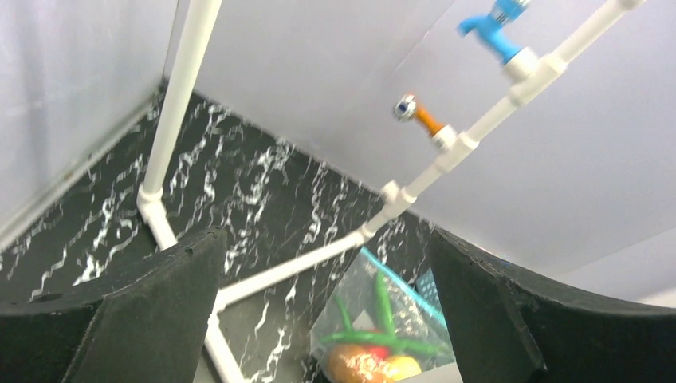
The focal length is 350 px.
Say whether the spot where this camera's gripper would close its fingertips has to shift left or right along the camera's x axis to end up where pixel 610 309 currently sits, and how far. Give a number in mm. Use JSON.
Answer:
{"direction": "right", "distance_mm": 54}

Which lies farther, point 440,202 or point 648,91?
point 440,202

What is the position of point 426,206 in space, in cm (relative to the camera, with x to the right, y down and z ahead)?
(24.9, 3.0, 91.2)

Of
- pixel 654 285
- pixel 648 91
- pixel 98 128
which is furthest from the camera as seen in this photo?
pixel 654 285

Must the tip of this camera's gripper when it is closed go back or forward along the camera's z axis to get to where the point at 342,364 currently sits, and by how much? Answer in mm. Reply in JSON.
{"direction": "forward", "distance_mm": 343}

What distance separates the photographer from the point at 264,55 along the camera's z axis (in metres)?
0.691

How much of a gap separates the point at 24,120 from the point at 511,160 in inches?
34.12

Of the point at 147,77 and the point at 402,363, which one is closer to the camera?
the point at 402,363

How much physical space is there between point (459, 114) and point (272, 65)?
0.402 meters

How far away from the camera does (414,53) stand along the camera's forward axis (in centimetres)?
64.5

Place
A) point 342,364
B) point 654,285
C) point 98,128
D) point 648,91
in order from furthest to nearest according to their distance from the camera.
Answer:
1. point 654,285
2. point 648,91
3. point 98,128
4. point 342,364

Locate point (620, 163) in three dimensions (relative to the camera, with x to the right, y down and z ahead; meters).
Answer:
(0.633, -0.068, 0.745)

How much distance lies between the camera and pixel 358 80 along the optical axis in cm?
69.9

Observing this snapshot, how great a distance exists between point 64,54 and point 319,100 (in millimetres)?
443

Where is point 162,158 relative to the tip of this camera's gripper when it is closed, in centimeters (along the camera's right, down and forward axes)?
(-22.7, -6.7, 31.3)

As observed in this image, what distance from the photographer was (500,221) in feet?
2.995

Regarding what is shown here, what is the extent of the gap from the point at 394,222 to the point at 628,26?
567 mm

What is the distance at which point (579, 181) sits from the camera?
0.793 m

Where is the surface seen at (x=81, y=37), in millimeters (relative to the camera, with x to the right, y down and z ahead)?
(-321, -202, 436)

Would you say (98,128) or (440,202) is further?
(440,202)

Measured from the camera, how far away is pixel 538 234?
0.922 metres

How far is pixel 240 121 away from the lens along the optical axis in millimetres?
783

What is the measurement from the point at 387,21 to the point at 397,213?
0.350 metres

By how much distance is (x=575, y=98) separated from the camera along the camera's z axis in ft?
2.189

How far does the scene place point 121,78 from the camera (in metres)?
0.587

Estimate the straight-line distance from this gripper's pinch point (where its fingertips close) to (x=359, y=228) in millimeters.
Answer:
635

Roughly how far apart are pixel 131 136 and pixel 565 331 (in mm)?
700
